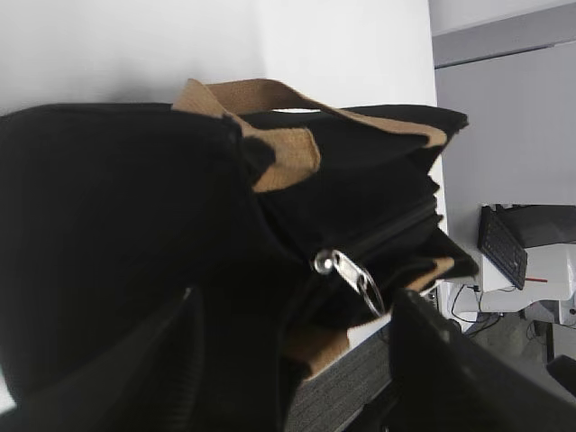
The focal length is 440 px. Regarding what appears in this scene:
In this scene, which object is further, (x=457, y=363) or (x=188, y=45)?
(x=188, y=45)

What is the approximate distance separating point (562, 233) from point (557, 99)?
0.384 m

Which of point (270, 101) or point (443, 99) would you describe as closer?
point (270, 101)

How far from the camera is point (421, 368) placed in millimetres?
106

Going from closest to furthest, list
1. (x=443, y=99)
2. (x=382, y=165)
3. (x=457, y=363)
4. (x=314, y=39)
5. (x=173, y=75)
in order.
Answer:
1. (x=457, y=363)
2. (x=382, y=165)
3. (x=173, y=75)
4. (x=314, y=39)
5. (x=443, y=99)

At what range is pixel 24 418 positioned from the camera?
2.67 inches

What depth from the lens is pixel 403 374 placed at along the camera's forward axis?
0.122 metres

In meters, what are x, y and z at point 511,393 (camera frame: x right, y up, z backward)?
(0.038, -0.030, -0.076)

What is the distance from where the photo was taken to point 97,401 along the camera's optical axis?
0.073 metres

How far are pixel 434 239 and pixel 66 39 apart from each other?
0.882ft

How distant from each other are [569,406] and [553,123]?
0.832 metres

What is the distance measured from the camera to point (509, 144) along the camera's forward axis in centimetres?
83.2

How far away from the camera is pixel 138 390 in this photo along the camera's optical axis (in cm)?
8.4

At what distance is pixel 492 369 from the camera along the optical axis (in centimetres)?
8.5

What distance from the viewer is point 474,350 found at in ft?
0.300

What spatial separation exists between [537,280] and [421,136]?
992 mm

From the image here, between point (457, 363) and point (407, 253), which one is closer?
point (457, 363)

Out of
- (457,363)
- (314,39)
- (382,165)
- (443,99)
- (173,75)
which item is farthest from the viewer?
(443,99)

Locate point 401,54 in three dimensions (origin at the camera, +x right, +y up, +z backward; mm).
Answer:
(166, 235, -642)

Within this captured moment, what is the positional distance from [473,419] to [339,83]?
0.491 meters

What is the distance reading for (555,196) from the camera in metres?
0.788

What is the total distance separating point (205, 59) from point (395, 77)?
13.37 inches

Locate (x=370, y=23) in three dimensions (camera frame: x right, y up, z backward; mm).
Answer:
(108, 254, -581)
